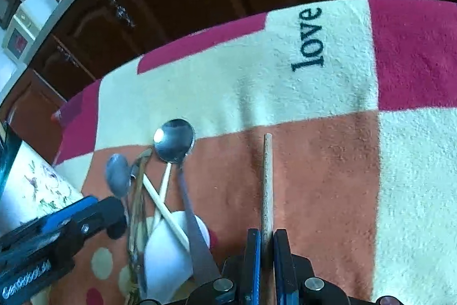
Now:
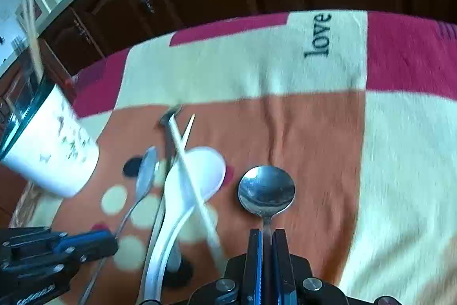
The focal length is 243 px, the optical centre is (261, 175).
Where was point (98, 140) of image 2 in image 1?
[83, 190]
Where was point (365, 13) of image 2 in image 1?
[366, 2]
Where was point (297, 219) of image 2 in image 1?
hidden
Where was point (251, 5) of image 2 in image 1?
[237, 6]
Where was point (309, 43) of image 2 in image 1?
[296, 51]
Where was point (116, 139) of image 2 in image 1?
[99, 189]
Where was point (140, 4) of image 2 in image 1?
[120, 20]
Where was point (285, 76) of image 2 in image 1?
[271, 99]
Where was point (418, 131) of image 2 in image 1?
[450, 163]
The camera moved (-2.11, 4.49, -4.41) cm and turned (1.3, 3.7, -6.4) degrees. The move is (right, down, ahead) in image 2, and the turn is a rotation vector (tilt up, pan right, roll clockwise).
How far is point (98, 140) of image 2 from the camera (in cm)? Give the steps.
Match in image 1: (83, 190)
Lens distortion: too large to triangulate
Depth by eye ≈ 28.8 cm
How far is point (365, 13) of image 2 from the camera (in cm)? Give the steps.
Match in image 1: (366, 2)
Lens distortion: too large to triangulate
Depth by eye ≈ 19.2 cm
